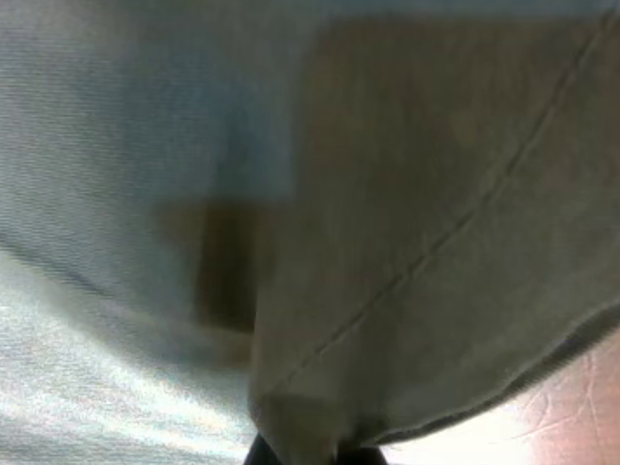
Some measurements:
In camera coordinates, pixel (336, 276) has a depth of 79 mm.
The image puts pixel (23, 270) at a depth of 86 mm.
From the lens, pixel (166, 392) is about 94 mm away.
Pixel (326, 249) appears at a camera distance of 78 mm.
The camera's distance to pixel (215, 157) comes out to 73 mm.
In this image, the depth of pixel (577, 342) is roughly 79 mm.
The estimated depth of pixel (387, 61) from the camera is 65 mm.
